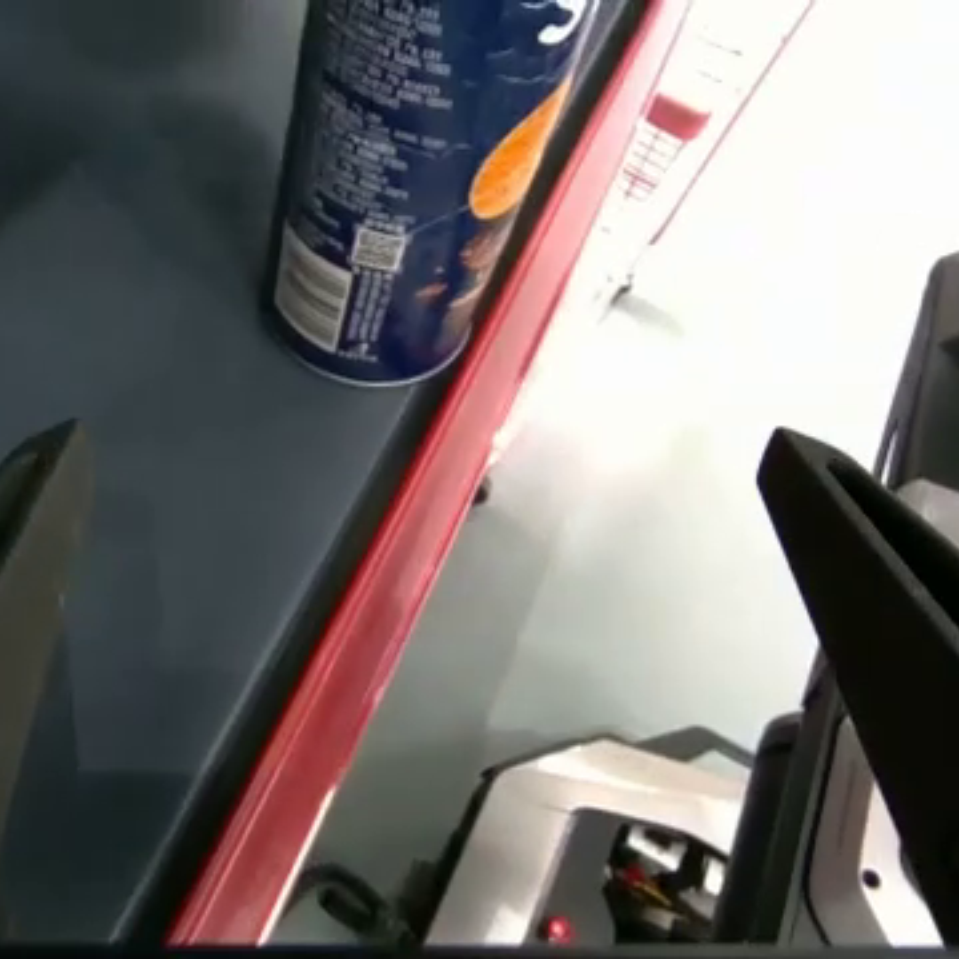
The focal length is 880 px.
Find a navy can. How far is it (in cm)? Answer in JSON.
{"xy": [435, 75], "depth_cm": 18.1}
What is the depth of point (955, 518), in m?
0.445
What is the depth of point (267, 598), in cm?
22.5
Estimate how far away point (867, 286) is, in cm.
166.9
